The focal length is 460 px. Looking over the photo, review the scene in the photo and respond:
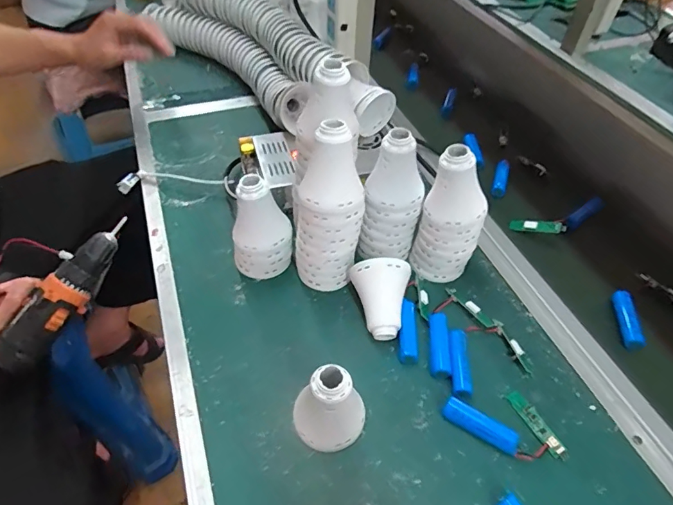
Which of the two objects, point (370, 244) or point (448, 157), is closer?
point (448, 157)

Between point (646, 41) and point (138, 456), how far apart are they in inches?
57.14

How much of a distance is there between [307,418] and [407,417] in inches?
3.70

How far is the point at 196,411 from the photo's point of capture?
422 mm

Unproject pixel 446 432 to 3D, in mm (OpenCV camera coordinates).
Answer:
(101, 164, 417)

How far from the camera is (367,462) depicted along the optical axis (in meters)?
0.40

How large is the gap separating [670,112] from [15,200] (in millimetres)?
1188

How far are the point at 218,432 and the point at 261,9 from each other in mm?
669

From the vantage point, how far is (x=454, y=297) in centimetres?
51.5

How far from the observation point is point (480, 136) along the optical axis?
73.1 centimetres

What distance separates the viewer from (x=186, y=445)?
1.315ft

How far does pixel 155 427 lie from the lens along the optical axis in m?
1.04

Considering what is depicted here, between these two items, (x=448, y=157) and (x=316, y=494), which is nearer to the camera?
(x=316, y=494)

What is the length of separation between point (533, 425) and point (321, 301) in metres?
0.24

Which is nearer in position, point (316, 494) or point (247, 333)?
point (316, 494)

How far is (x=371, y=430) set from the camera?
417 millimetres

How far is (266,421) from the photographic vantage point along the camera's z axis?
1.376 feet

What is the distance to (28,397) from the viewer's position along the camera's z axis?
0.54 m

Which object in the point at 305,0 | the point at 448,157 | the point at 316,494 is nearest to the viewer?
the point at 316,494

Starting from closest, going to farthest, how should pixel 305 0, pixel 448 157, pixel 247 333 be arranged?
pixel 448 157, pixel 247 333, pixel 305 0

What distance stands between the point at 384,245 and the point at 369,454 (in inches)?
8.83

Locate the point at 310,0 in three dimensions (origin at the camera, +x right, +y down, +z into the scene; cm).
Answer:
(-4.5, -43.6, 79.0)

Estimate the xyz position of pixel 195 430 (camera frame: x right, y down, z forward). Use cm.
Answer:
(-12.7, 16.0, 41.0)
